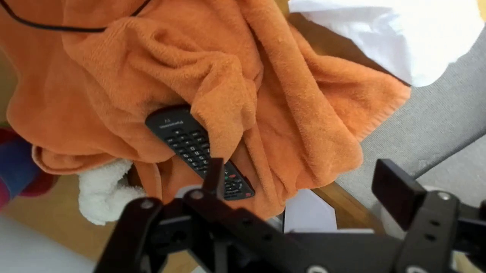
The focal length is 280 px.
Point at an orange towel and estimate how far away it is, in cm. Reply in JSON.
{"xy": [228, 91], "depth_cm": 24.6}
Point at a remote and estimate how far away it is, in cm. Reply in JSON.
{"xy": [191, 153], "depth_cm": 31.5}
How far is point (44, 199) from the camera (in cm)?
49.2
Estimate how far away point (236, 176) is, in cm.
36.9
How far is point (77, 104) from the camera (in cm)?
32.6
